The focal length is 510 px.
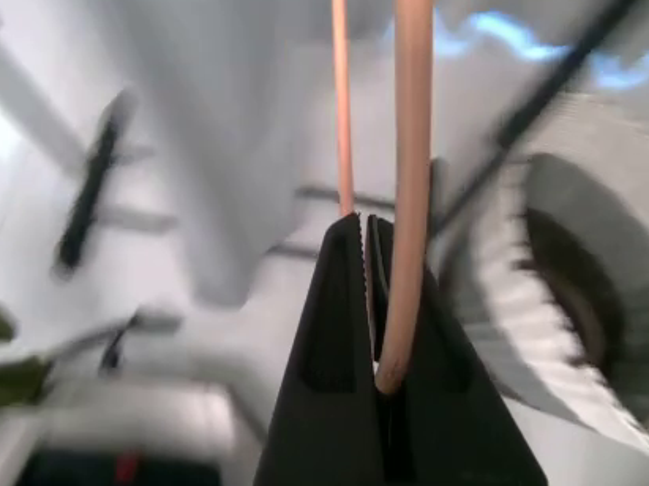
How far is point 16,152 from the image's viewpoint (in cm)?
110.9

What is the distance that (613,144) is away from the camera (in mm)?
798

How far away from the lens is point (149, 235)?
1081mm

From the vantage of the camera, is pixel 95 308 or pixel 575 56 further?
pixel 95 308

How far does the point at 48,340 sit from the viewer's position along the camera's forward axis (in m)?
1.005

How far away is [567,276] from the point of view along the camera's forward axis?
3.427 feet

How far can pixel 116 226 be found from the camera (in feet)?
3.545

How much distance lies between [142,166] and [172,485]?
67.8 centimetres

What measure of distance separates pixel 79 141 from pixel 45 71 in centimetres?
19.9

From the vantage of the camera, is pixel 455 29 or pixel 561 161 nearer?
pixel 561 161

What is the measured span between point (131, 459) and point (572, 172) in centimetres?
86.2

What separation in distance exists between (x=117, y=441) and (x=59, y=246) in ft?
1.560

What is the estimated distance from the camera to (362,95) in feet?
3.990

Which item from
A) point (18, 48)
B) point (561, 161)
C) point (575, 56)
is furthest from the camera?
point (18, 48)

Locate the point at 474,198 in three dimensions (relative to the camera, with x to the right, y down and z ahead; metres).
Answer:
(0.244, -0.073, 0.825)

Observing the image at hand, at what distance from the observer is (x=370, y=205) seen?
113.4 cm

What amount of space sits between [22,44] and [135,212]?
20.01 inches

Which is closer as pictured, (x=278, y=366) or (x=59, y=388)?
(x=59, y=388)

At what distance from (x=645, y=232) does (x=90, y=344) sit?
1043 mm

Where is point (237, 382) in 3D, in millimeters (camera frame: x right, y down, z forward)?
(-172, 279, 1011)

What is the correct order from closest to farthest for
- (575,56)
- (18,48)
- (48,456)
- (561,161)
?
(575,56), (48,456), (561,161), (18,48)

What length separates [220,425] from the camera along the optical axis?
0.756 m

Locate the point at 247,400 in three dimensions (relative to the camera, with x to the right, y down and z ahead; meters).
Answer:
(-0.152, 0.310, 0.998)
